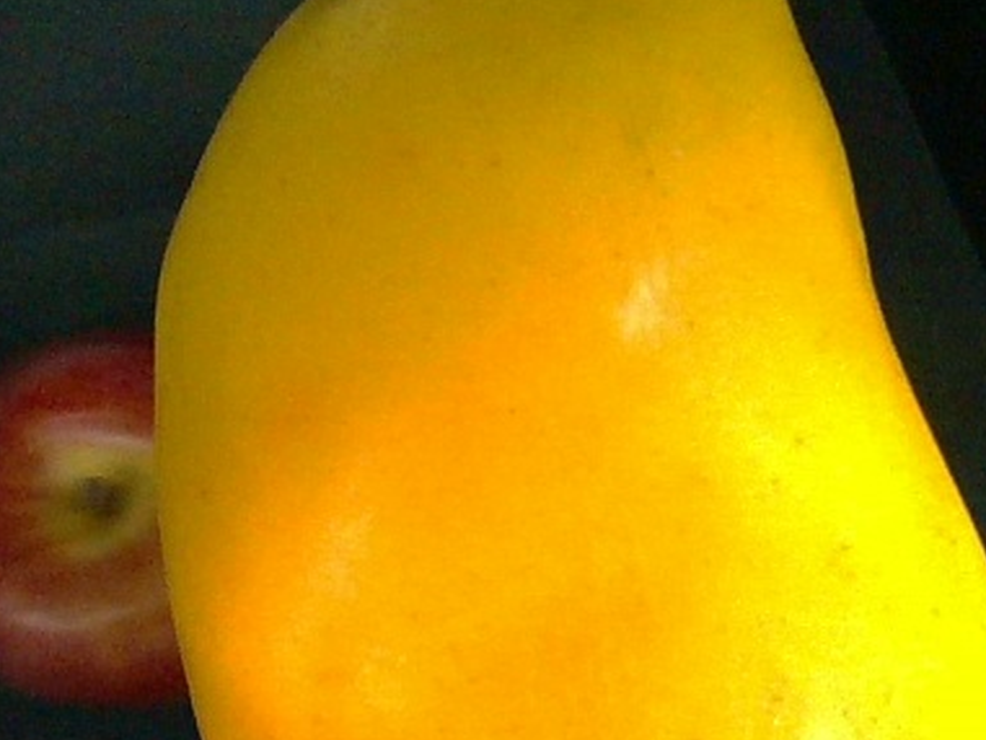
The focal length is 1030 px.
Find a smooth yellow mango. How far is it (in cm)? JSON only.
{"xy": [604, 560], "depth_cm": 6.3}
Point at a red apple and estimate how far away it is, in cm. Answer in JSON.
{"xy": [47, 521], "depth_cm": 18.8}
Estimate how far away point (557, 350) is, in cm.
6.4
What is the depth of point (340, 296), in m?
0.065
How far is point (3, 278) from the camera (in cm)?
26.6
